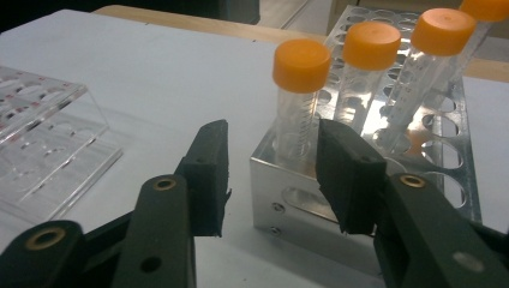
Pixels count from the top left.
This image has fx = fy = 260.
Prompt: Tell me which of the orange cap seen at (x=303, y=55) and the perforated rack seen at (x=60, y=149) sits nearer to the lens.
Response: The orange cap.

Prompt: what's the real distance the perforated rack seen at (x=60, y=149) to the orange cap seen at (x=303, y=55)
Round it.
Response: About 8 inches.

